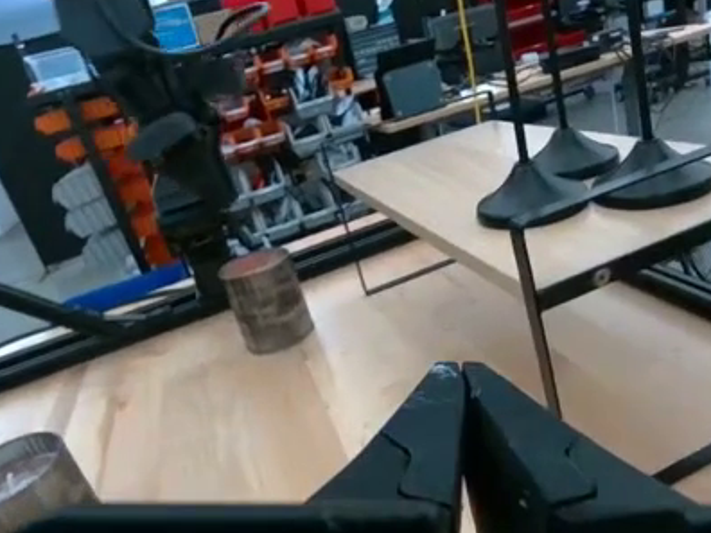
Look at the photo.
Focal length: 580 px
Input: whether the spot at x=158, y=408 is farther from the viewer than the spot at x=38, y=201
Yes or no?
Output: No
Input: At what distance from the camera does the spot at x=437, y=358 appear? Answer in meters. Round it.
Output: Approx. 0.51 metres
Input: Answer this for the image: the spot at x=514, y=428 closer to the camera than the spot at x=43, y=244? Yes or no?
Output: Yes
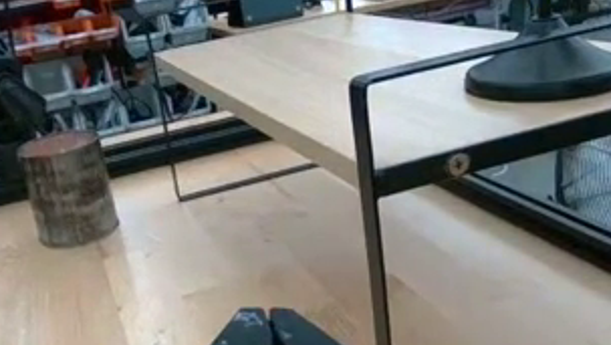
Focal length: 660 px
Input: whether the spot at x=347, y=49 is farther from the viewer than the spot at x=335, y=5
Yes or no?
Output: No
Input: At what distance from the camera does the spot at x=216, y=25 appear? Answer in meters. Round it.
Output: Approx. 2.47 metres
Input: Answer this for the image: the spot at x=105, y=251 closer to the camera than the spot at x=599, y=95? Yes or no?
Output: No
